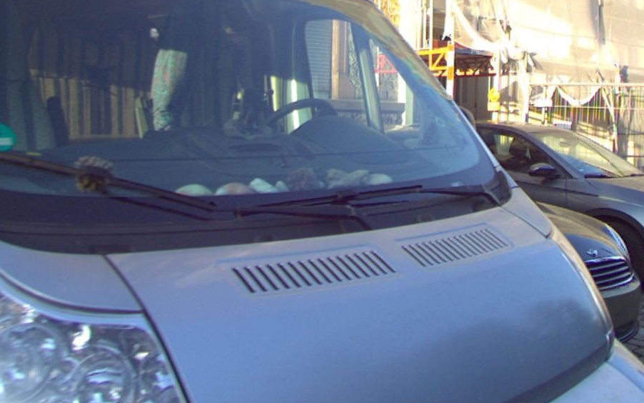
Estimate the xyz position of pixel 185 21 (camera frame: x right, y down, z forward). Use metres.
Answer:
(-0.60, -0.76, 3.04)

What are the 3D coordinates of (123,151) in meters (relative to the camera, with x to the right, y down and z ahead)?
(-0.45, -0.11, 1.59)

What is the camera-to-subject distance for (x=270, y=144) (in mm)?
2040

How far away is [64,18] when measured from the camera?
3.87 metres

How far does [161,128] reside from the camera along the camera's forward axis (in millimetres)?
1778

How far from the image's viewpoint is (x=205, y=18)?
10.1 ft

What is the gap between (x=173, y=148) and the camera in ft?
5.63

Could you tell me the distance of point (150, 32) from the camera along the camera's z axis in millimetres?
1995

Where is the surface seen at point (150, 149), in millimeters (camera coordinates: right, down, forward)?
(-396, -114, 1624)

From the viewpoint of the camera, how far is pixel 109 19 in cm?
412

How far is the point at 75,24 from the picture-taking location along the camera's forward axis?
408cm

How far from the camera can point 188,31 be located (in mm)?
3005
